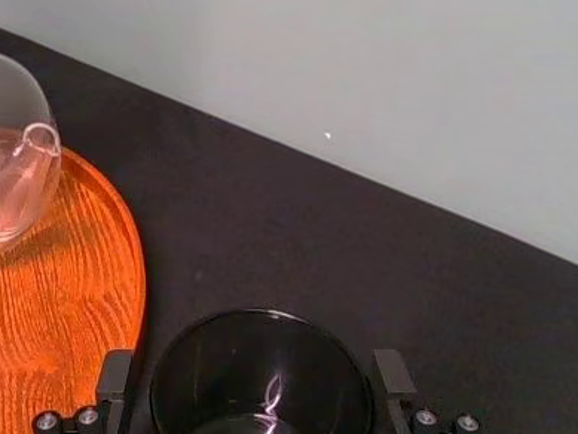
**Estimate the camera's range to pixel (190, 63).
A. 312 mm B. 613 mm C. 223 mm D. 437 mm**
D

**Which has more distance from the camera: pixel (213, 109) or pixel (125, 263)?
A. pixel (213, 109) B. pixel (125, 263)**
A

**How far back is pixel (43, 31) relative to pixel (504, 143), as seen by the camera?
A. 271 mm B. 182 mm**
B

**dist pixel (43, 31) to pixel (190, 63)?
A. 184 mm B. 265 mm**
A

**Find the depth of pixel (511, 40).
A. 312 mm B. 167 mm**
A

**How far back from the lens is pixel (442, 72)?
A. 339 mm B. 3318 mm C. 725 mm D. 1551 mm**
A

